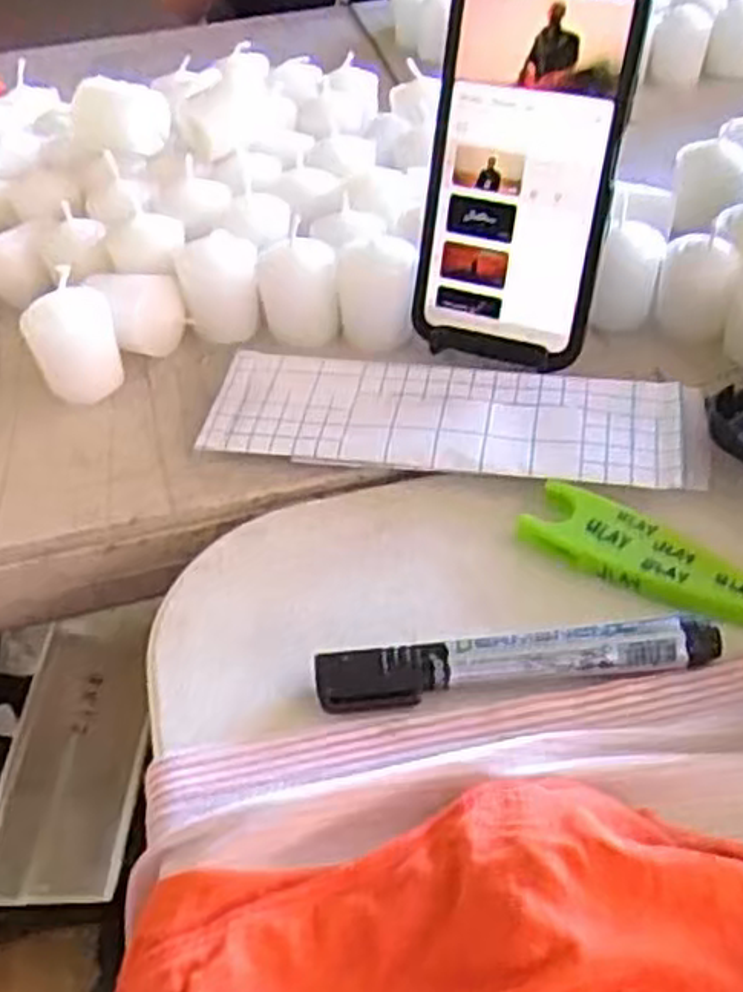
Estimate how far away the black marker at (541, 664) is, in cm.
34.2
